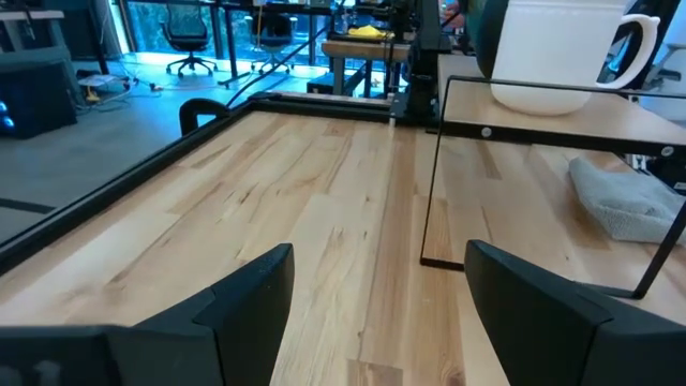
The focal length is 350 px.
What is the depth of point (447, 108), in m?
0.312
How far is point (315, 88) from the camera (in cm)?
248.1
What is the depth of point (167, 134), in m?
2.889
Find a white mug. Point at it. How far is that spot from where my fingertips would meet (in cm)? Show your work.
Where the fingertips would meet: at (378, 257), depth ~ 11.0 cm
White mug: at (558, 32), depth ~ 27.3 cm
Forward = object depth - fingertip depth = 27.3 - 11.0 = 16.3 cm
Right of the fingertips ~ 15.9 cm
Down from the fingertips ~ -14.9 cm
Straight-line distance = sqrt(forward**2 + right**2 + down**2) = sqrt(16.3**2 + 15.9**2 + (-14.9)**2) = 27.2 cm
